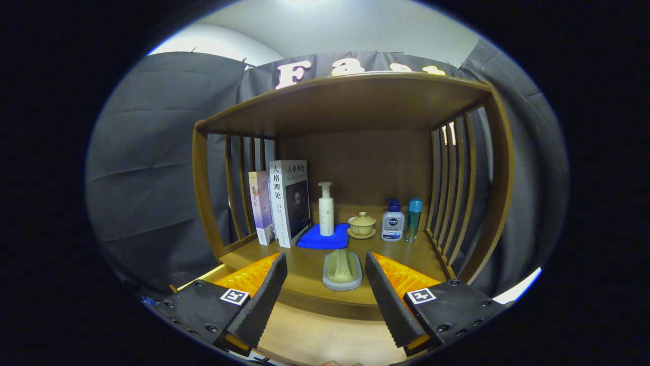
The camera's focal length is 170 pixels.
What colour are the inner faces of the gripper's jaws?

Orange and black

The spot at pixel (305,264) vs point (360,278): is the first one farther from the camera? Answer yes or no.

yes

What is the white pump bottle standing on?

A folded blue cloth

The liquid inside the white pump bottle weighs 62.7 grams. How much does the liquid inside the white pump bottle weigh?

The liquid inside the white pump bottle weighs 62.7 grams.

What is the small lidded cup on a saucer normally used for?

It is normally used for brewing and drinking tea.

